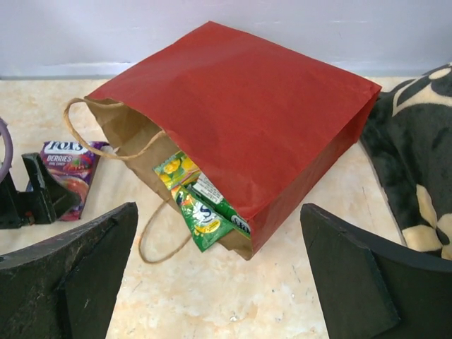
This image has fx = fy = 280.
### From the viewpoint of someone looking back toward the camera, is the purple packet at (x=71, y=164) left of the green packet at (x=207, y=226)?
no

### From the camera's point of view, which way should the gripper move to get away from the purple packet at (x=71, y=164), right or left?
right

